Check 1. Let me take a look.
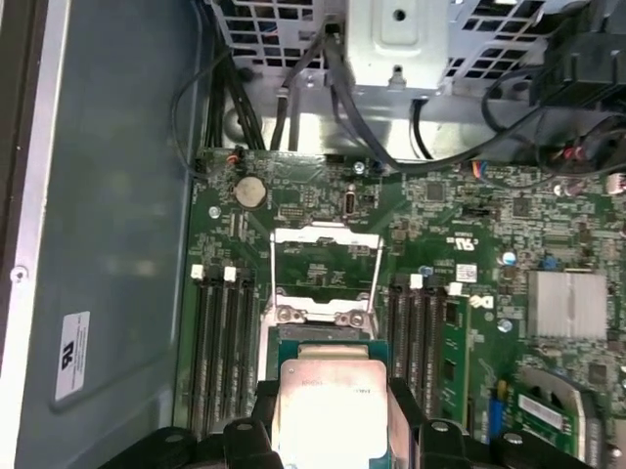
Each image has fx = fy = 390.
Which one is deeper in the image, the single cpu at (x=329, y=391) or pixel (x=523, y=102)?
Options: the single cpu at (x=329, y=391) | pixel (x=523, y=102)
pixel (x=523, y=102)
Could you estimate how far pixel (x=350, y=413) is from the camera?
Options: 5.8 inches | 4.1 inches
5.8 inches
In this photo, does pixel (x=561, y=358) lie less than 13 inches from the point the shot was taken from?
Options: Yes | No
Yes
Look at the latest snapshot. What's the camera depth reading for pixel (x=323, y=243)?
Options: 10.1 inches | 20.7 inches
10.1 inches
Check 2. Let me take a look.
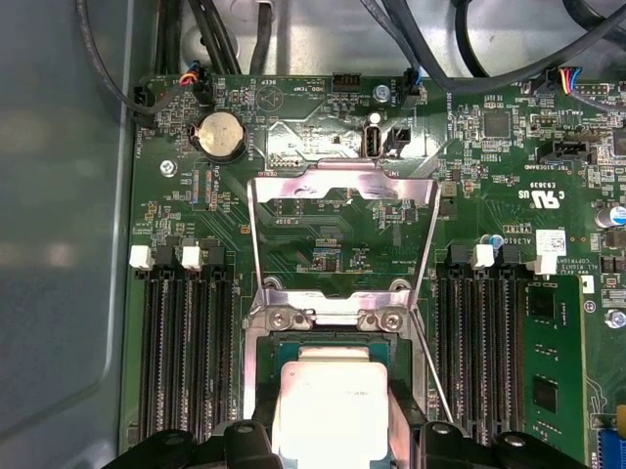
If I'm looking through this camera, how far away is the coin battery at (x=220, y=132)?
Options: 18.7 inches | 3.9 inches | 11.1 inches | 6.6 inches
6.6 inches
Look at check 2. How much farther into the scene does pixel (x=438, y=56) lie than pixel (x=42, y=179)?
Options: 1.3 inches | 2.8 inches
2.8 inches
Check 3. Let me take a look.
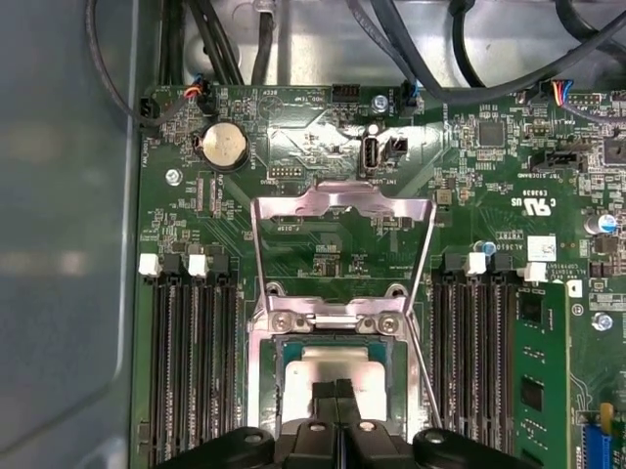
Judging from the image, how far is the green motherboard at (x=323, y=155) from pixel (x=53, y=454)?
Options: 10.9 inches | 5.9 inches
5.9 inches
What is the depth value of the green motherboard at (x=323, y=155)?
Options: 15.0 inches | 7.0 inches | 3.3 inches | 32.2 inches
7.0 inches
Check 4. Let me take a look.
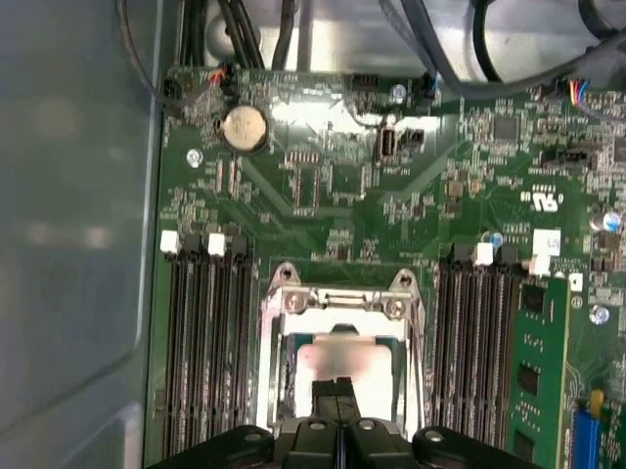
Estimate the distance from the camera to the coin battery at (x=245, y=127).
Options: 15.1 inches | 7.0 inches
7.0 inches
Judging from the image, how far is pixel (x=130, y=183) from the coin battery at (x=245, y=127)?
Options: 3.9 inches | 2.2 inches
2.2 inches
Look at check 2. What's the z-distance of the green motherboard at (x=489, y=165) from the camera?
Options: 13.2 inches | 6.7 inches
6.7 inches
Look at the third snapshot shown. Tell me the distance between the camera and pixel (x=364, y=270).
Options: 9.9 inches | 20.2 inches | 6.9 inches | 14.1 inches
6.9 inches
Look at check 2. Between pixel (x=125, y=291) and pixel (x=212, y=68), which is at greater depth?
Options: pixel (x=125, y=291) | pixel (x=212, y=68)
pixel (x=212, y=68)
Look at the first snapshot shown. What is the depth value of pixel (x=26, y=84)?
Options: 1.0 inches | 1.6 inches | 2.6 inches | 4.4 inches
4.4 inches
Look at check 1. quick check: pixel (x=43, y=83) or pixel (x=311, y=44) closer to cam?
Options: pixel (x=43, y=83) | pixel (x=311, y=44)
pixel (x=43, y=83)
